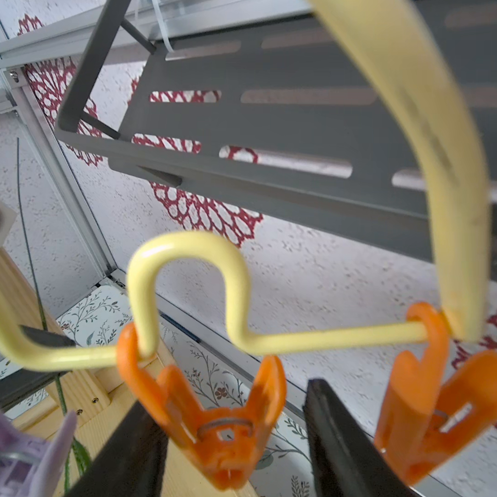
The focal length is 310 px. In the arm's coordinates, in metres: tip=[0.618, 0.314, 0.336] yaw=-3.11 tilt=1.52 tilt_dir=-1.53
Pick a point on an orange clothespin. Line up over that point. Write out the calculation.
Orange clothespin: at (223, 458)
Going straight down, the gripper lands at: (239, 397)
Offset right in the picture ≈ -0.006 m
Offset up in the picture ≈ -0.011 m
Picture right, in the arm's axes = (cos(yaw), sin(yaw)) = (cos(-3.11), sin(-3.11)) = (-1.000, -0.032)
Picture up, in the arm's axes = (-sin(yaw), cos(yaw)) = (0.032, -1.000)
Move = offset right · picture right + offset up · picture up = -0.006 · (-1.000, -0.032) + (-0.011) · (0.032, -1.000) = (0.006, 0.011) m
New position = tip + move = (0.618, 0.314) + (0.006, 0.011) = (0.624, 0.325) m
Length of the move = √(0.006² + 0.011²) = 0.013 m
Lined up to begin with (within 0.02 m)? 0.013 < 0.02, so yes
